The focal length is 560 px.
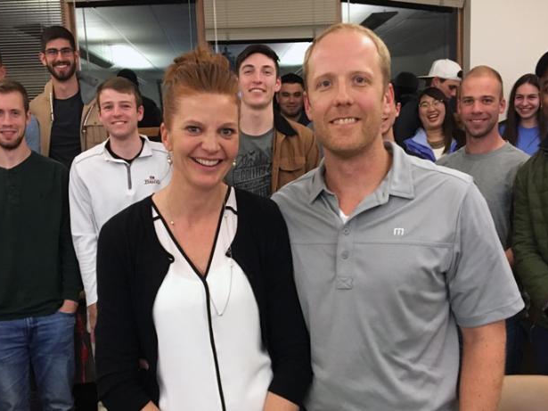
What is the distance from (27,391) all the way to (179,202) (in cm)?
176

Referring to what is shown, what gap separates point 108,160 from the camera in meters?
2.57

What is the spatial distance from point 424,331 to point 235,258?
490 millimetres

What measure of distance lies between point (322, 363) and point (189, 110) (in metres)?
0.71

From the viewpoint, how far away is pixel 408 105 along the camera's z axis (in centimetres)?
385

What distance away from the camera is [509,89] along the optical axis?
5199 mm

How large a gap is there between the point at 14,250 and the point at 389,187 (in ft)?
6.25

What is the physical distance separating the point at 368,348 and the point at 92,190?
65.2 inches

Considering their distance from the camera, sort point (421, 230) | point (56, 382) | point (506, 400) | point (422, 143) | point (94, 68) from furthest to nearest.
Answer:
point (94, 68) > point (422, 143) > point (56, 382) > point (506, 400) > point (421, 230)

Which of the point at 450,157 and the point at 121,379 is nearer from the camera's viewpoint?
the point at 121,379

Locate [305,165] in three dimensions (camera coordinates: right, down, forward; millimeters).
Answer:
(144, -186, 2595)

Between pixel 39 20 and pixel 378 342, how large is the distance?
4.56 m

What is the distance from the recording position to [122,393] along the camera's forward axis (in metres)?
1.38

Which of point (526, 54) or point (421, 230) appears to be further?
point (526, 54)

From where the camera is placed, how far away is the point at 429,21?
541 centimetres

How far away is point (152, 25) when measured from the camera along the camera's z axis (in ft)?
16.9

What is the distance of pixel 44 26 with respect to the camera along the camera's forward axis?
4778mm

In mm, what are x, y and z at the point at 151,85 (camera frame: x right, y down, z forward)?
(-1015, -993, 4604)

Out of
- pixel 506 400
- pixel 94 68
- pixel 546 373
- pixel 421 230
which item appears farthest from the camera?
pixel 94 68

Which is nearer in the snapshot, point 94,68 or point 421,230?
point 421,230

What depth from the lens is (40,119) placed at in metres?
3.33

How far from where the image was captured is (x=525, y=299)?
2.43 m

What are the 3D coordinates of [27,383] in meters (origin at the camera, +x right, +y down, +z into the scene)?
(-1.18, 0.85, 2.65)
